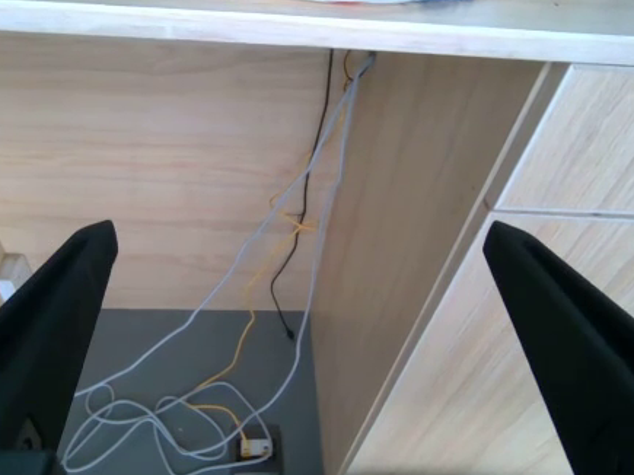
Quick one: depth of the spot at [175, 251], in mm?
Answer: 1131 mm
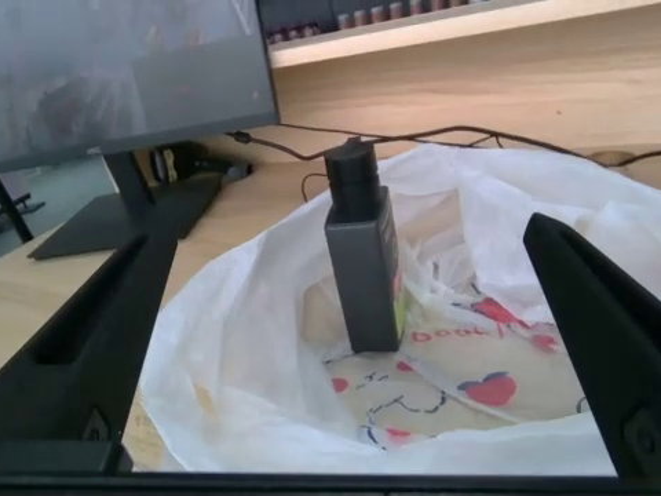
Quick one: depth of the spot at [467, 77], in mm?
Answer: 551 mm
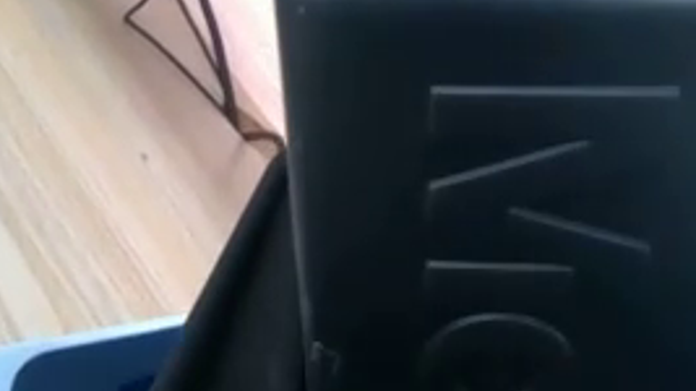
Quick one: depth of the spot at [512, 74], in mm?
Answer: 56 mm
